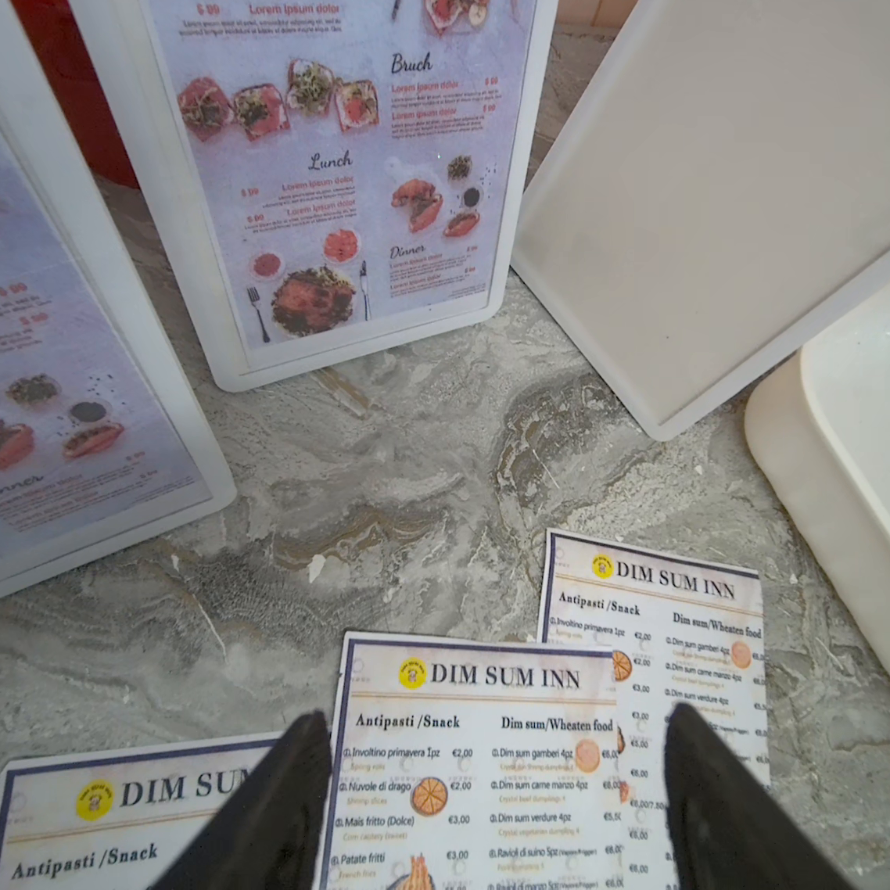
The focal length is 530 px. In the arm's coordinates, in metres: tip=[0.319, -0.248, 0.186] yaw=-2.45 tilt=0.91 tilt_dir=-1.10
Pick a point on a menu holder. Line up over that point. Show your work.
Menu holder: pixel (324, 90)
Where the gripper would land: (396, 696)
Gap right in the image ~ -0.054 m
Gap up in the image ~ 0.190 m
Image right, in the arm's axes = (cos(yaw), sin(yaw)) = (cos(-2.45), sin(-2.45)) = (-0.770, -0.638)
Image up, in the arm's axes = (-sin(yaw), cos(yaw)) = (0.638, -0.770)
Move = gap right * image right + gap up * image up = -0.054 * (-0.770, -0.638) + 0.190 * (0.638, -0.770) = (0.163, -0.112) m
Target = tip + move = (0.319, -0.248) + (0.163, -0.112) = (0.482, -0.360) m
Distance to move = sqrt(0.163**2 + (-0.112)**2) = 0.198 m
Already lined up (within 0.02 m)? 0.198 >= 0.02, so no
